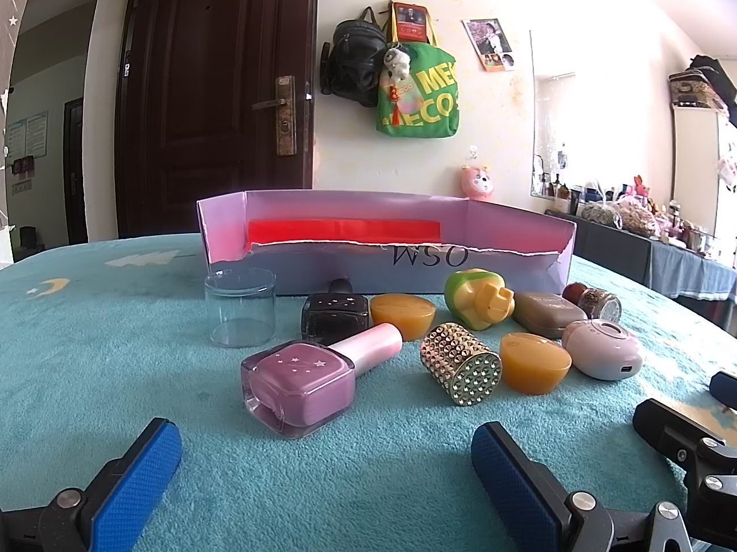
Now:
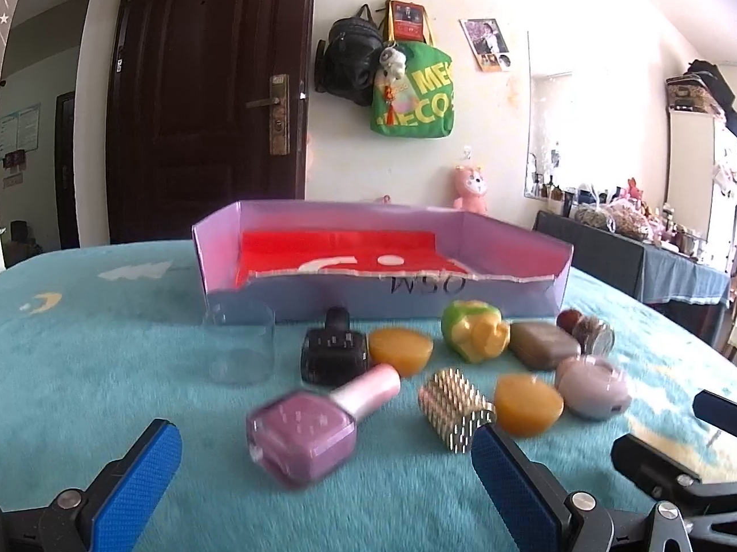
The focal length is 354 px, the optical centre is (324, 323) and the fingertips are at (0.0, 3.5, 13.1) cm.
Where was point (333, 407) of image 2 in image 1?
[331, 353]
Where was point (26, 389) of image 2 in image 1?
[27, 356]
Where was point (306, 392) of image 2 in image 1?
[305, 343]
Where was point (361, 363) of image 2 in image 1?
[362, 320]
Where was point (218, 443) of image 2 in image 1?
[213, 397]
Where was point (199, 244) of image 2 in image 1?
[204, 221]
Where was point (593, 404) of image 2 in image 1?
[602, 363]
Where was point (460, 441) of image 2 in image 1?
[464, 391]
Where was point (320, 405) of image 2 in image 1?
[318, 351]
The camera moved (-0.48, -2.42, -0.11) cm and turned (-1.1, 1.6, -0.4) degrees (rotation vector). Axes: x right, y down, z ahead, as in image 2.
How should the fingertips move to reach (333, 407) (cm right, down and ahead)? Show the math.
Match in image 1: (331, 353)
Lens distortion: small
Corrected for the turn = (331, 353) rotated by (1.1, -1.6, 0.4) degrees = (321, 346)
Disparity in y = 346 - 407 = -61 px
Pixels from centre = 346 - 323 = 23 px
Depth = (focal length * move down - pixels from centre * move ahead) / disparity = (354 * (-2.42) - 23 * (-0.11)) / (-61) = (-856.68 - (-2.53)) / (-61) = -854.15 / (-61) = 14.0 cm
Right of the camera = (x - centre x) * depth / focal length = (333 - 324) * 14.0 / 354 = 0.4 cm
Down from the camera = (y - centre y) * depth / focal length = (407 - 323) * 14.0 / 354 = 3.3 cm
From the fingertips = (right, down, depth) - fingertips = (0.4, 3.3, 14.0) - (0.0, 3.5, 13.1) = (0.4, -0.2, 0.9) cm
If I closed now, would that point be between the fingertips? maybe
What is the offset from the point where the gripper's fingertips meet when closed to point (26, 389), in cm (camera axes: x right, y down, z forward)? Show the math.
Match in image 1: (27, 356)
Lens distortion: too large to triangulate
Depth: about 15.4 cm
Right of the camera: about -18.0 cm
Down from the camera: about 4.0 cm
From the fingertips = (right, down, depth) - fingertips = (-18.0, 4.0, 15.4) - (0.0, 3.5, 13.1) = (-18.0, 0.5, 2.3) cm
If I closed now, would that point be between the fingertips? no
